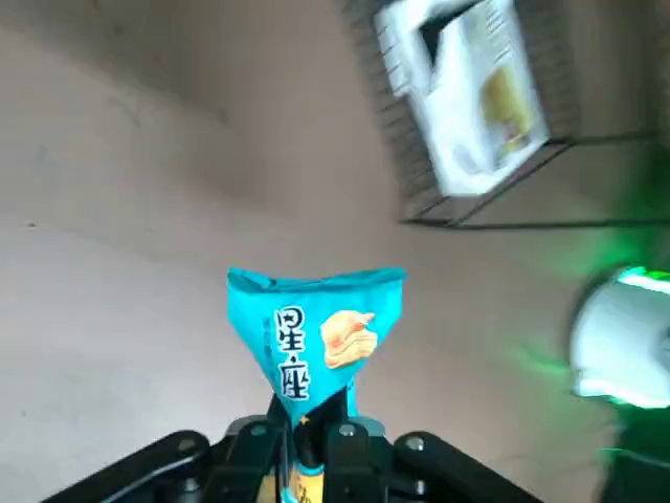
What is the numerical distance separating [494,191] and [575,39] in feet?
0.669

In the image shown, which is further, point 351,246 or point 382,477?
point 351,246

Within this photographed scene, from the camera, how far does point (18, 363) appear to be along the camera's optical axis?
24.2 cm

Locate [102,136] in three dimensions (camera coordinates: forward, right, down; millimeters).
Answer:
(244, -142, -71)

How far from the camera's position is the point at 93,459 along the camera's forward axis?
0.272 metres

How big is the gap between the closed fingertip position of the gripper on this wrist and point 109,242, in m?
0.179

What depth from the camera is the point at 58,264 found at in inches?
9.58

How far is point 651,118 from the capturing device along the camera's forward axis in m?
0.559

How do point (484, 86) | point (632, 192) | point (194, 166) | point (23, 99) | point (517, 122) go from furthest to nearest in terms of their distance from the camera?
point (632, 192) → point (517, 122) → point (484, 86) → point (194, 166) → point (23, 99)

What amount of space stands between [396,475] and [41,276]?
24.1 cm

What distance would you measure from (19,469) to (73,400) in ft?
0.160

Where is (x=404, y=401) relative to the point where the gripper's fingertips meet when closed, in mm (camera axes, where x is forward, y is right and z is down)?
(254, 78, 96)

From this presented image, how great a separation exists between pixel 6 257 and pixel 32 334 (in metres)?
0.049

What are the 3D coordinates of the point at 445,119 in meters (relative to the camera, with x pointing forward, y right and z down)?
(0.309, 0.083, -0.102)

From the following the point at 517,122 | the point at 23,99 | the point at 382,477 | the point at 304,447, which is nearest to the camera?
the point at 382,477

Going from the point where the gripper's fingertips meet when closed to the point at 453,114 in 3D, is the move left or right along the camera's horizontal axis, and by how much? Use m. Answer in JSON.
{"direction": "right", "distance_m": 0.097}

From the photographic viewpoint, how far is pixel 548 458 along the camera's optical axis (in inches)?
22.42

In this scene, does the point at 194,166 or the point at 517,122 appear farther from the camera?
the point at 517,122

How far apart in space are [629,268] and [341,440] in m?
0.654

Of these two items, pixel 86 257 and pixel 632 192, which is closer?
pixel 86 257

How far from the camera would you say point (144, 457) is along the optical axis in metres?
0.097

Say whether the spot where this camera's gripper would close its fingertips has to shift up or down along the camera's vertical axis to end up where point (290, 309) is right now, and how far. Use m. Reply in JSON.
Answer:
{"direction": "up", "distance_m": 0.038}

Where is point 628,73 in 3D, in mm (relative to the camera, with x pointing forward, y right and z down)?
(513, 372, -229)

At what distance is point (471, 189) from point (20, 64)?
310 millimetres

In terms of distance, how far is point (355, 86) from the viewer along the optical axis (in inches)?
12.65

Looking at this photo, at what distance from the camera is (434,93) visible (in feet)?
0.990

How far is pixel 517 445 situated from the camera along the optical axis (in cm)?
52.6
